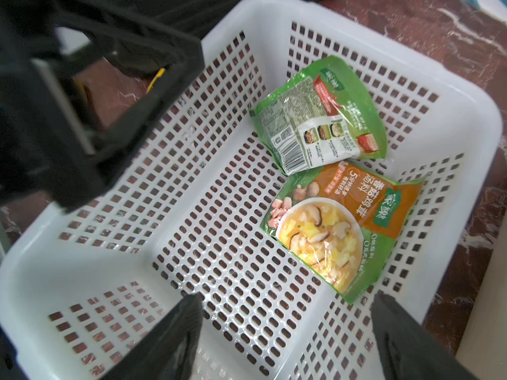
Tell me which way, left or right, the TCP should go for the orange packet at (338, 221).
right
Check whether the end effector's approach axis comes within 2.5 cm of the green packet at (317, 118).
no
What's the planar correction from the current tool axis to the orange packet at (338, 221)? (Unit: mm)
54 to the right and 55 down
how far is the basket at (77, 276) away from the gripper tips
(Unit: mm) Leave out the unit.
214
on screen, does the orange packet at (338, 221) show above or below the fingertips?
above
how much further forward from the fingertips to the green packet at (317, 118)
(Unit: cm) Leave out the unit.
19.7
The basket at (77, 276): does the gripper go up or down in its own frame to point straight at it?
down
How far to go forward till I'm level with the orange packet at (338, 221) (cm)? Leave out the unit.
13.1
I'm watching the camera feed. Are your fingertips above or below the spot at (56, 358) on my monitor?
above
